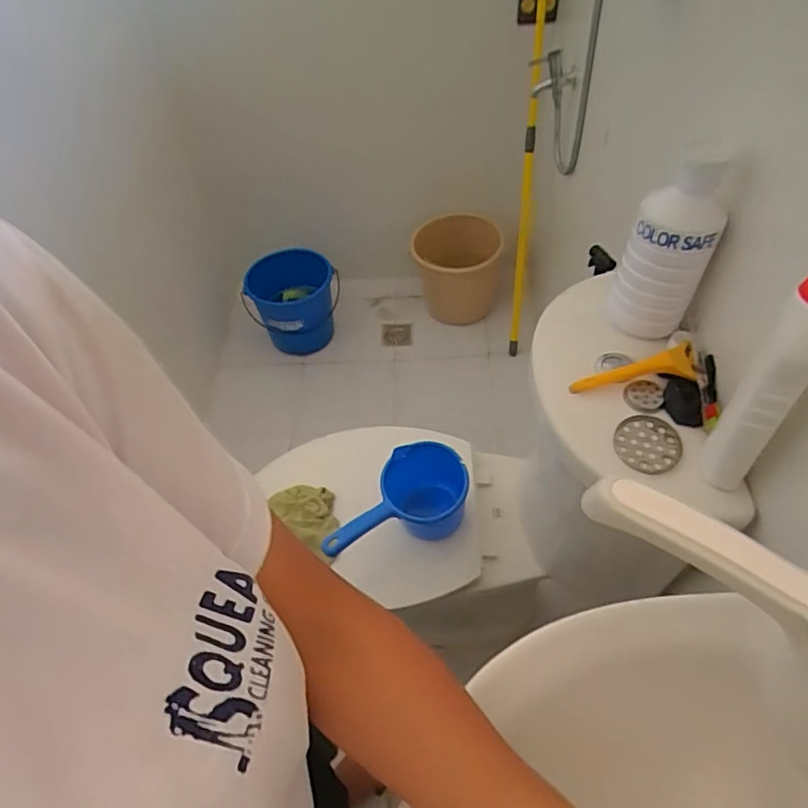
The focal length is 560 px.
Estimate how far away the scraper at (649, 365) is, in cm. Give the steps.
Endpoints: (568, 387), (698, 373)
Physical size ≈ 15.6 cm
Size in pixels = √((698 - 568)² + (387 - 373)²) = 131 px
Distance from the camera = focal length · physical size / size in pixels = 560 · 15.6 / 131 = 66.7 cm
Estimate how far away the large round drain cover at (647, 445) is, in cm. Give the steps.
Endpoints: (613, 444), (682, 444)
Physical size ≈ 7.9 cm
Size in pixels = 682 - 613 = 69 px
Distance from the camera = focal length · physical size / size in pixels = 560 · 7.9 / 69 = 64.1 cm
